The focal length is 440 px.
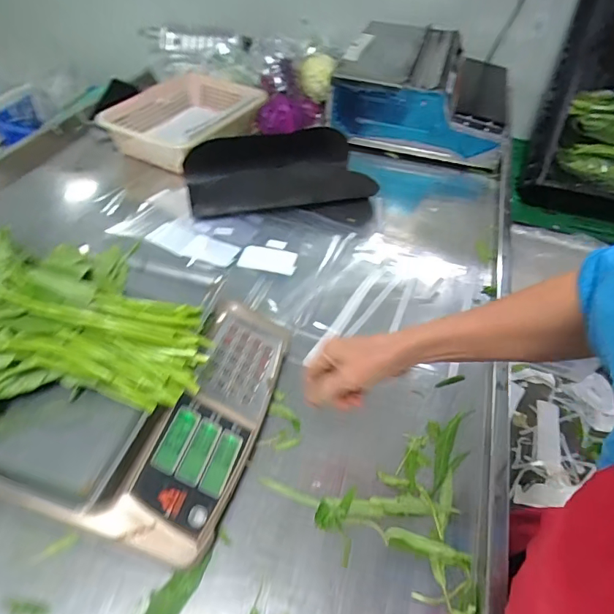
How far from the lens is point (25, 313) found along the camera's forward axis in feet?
1.479

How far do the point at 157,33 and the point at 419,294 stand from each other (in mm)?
1065

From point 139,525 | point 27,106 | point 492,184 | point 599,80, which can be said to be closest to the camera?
point 139,525

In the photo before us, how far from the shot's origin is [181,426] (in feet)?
1.672

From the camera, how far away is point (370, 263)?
2.600 feet

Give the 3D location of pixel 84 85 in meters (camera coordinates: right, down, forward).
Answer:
(-0.735, -0.733, 1.442)

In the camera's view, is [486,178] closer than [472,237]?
No

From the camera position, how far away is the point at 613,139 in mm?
1034

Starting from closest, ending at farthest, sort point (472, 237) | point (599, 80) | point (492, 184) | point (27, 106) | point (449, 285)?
point (449, 285) → point (472, 237) → point (492, 184) → point (599, 80) → point (27, 106)

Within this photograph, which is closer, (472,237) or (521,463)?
(472,237)

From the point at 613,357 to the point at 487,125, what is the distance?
91.9cm

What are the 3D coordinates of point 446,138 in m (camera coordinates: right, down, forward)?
(0.326, -0.395, 1.023)

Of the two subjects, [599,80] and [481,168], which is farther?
[599,80]

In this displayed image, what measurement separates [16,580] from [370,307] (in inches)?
22.64

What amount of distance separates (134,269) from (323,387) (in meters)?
0.324

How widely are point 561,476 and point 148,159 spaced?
1455 millimetres

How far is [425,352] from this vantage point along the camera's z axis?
1.408 ft

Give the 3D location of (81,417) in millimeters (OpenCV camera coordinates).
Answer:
(-238, 116, 460)

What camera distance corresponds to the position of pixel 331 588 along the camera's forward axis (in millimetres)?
468

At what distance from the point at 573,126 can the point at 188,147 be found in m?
0.907

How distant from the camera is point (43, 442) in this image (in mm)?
441

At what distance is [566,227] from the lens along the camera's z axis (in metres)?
1.209

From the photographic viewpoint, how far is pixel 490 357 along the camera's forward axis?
0.424 meters
